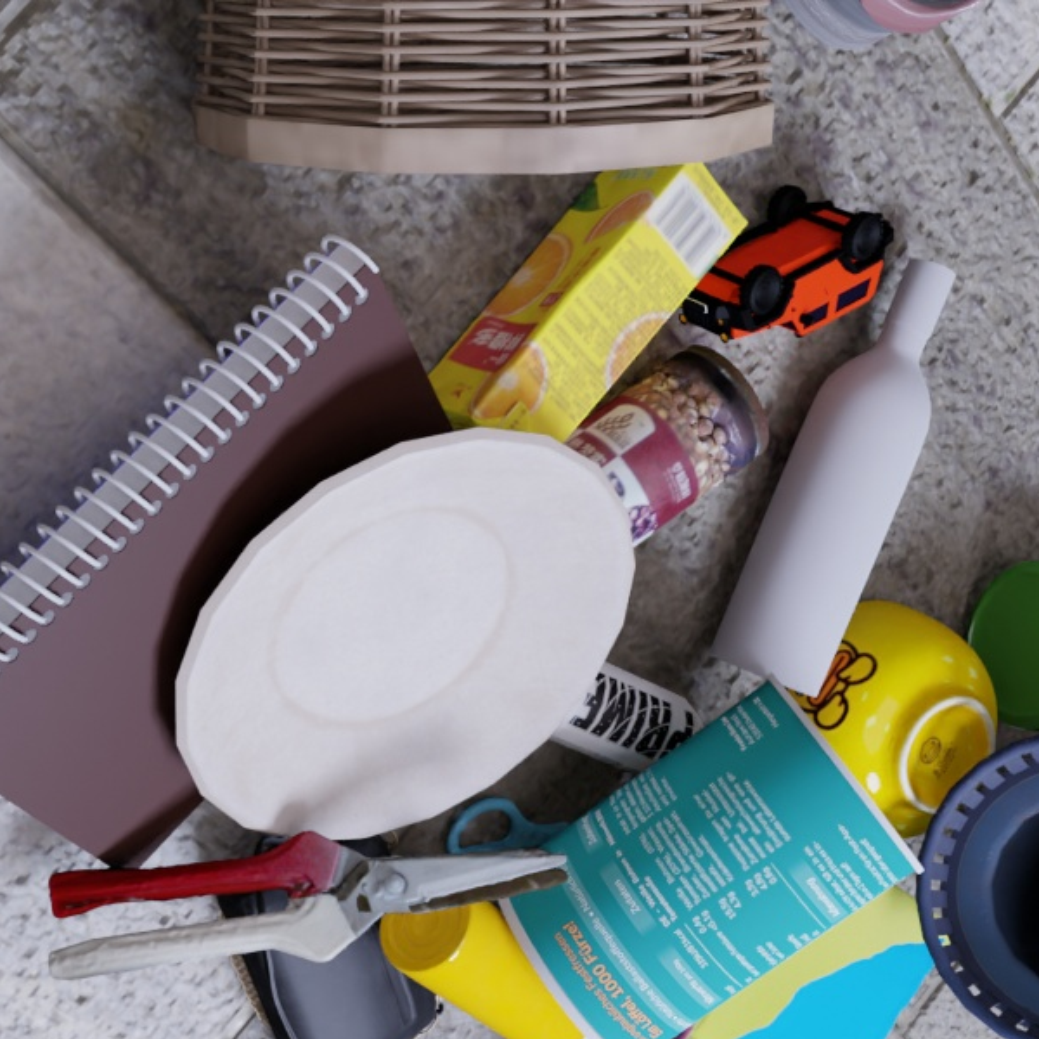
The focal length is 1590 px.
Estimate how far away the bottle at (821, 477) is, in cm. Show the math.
Edges: (934, 263), (763, 678)
Real size ≈ 20.1 cm
Size in pixels = √((934 - 763)² + (678 - 263)²) = 449 px
Depth = focal length × real size / size in pixels = 1590 × 20.1 / 449 = 71.2 cm
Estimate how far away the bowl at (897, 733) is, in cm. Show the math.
Edges: (845, 630), (989, 755)
Real size ≈ 9.0 cm
Size in pixels = √((989 - 845)² + (755 - 630)²) = 191 px
Depth = focal length × real size / size in pixels = 1590 × 9.0 / 191 = 74.9 cm
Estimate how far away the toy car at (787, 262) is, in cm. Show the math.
Edges: (681, 319), (892, 227)
Real size ≈ 9.7 cm
Size in pixels = √((892 - 681)² + (319 - 227)²) = 230 px
Depth = focal length × real size / size in pixels = 1590 × 9.7 / 230 = 67.1 cm
